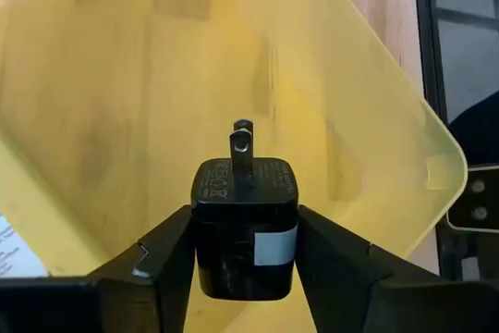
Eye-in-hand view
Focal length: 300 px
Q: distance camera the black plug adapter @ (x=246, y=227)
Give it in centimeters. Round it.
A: Estimated at 9 centimeters.
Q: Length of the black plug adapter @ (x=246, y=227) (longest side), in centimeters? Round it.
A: 6 centimeters, roughly.
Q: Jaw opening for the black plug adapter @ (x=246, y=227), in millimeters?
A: Just about 31 millimeters.
